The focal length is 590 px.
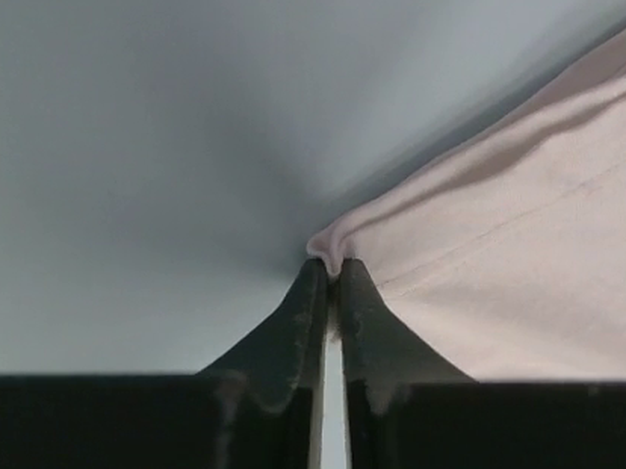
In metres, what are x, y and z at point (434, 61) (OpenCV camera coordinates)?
(0.028, -0.041, 0.135)

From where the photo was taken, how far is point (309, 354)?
0.09 metres

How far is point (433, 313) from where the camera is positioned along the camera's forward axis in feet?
0.55

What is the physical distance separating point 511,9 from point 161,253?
0.10 metres

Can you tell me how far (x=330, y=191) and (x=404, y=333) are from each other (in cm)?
5.6

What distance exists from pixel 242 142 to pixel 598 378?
5.94 inches

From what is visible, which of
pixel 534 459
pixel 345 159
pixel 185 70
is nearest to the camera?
pixel 534 459

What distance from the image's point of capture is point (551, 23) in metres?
0.14

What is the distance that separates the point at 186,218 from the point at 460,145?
0.07 m

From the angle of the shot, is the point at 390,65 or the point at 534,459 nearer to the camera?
the point at 534,459

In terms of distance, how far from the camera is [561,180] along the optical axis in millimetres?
160

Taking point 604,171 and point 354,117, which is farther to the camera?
point 604,171

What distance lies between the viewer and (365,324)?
10.1 centimetres

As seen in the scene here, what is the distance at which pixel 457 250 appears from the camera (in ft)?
0.52

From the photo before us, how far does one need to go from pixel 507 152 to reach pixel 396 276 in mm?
44

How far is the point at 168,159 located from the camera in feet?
0.42

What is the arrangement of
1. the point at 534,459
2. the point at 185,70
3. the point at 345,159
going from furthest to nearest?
the point at 345,159 → the point at 185,70 → the point at 534,459

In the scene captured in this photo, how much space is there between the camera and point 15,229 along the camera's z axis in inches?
5.03

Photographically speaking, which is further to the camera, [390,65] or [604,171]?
[604,171]

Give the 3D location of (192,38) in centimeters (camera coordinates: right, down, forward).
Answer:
(-2.4, -3.9, 11.7)

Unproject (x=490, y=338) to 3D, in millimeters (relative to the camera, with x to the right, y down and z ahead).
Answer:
(54, 31, 177)

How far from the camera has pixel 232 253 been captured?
146 mm

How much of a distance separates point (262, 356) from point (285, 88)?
2.52 inches
